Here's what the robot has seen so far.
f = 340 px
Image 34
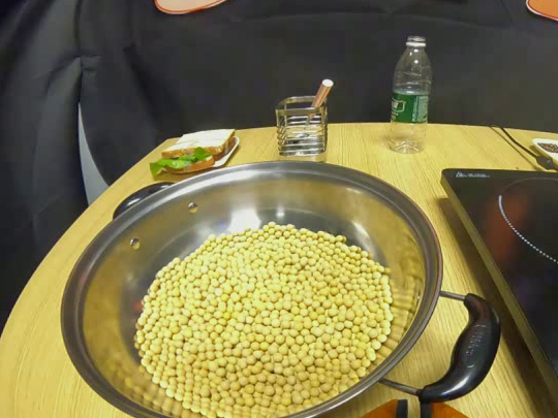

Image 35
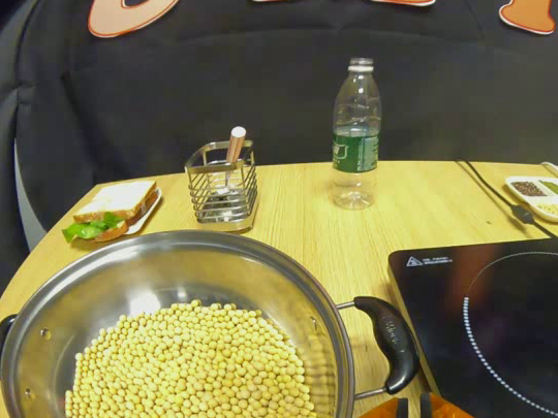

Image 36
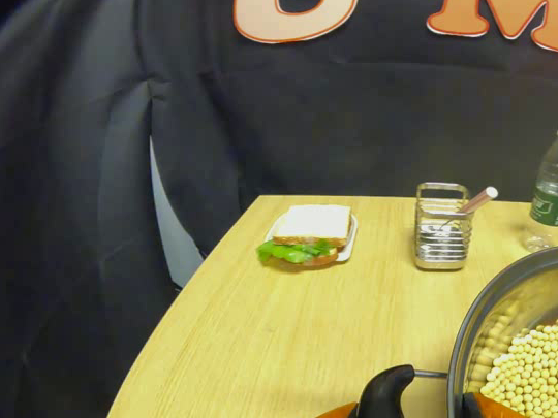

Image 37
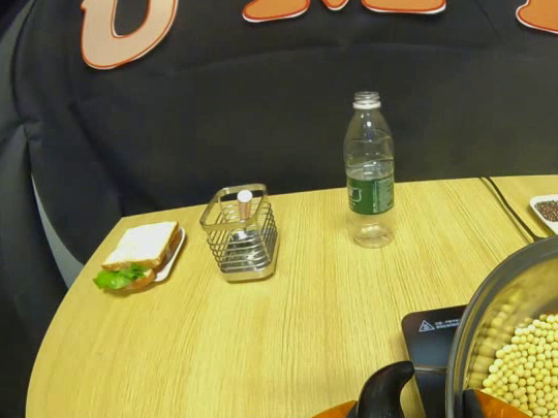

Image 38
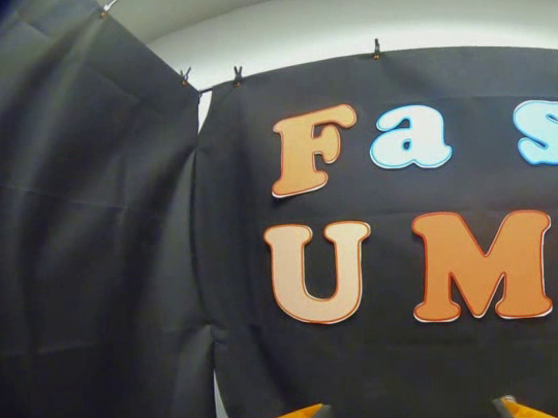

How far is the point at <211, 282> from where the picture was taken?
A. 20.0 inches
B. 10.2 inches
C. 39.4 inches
C
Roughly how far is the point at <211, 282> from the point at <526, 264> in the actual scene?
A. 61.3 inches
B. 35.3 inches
B
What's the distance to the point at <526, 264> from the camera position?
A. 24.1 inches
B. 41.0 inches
A
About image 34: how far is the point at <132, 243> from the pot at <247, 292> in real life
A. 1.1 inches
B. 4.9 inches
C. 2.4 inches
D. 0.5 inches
B
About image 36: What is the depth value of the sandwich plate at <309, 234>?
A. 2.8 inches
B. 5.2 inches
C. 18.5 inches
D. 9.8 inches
C
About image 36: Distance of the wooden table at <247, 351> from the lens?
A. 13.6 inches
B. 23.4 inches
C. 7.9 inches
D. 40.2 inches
A
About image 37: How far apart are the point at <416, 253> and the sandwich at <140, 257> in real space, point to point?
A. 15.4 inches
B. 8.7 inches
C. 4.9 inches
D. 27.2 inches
A
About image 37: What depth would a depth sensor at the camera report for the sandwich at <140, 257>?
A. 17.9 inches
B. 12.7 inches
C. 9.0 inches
A
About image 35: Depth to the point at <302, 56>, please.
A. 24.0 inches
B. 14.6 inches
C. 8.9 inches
A
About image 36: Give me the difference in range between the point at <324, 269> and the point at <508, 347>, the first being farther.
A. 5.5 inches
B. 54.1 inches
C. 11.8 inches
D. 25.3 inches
C
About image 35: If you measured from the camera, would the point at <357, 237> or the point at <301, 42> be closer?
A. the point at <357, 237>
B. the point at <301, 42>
A
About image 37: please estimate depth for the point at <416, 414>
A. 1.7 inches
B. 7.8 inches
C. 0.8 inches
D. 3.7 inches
B
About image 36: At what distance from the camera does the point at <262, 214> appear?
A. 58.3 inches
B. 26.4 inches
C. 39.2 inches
B
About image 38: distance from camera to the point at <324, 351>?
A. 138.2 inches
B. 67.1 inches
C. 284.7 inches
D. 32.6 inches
D
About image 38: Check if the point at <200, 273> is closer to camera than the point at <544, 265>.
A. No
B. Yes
A
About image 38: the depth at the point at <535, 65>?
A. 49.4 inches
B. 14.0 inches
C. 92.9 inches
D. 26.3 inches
D
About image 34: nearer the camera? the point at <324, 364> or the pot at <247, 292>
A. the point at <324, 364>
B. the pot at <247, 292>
A
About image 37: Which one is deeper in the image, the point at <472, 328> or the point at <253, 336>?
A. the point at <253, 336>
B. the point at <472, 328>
A
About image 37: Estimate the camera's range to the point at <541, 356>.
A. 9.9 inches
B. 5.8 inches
B
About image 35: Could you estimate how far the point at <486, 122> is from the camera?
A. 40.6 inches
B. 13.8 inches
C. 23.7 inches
C
